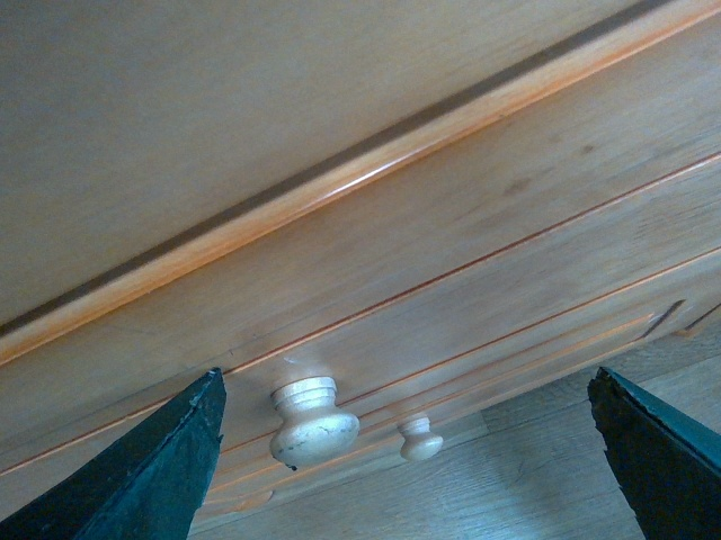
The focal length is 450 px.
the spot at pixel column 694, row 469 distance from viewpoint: 7 centimeters.
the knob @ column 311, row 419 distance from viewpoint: 11 centimeters.
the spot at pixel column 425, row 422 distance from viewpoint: 25 centimeters.
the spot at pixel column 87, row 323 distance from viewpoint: 7 centimeters.
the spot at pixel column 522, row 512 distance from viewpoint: 38 centimeters.
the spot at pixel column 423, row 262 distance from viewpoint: 8 centimeters.
